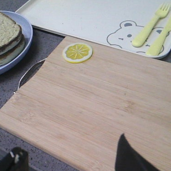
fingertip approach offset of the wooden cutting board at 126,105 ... 9 in.
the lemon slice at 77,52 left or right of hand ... Right.
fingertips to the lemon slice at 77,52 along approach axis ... 13 in.
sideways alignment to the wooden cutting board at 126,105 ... 4 in right.
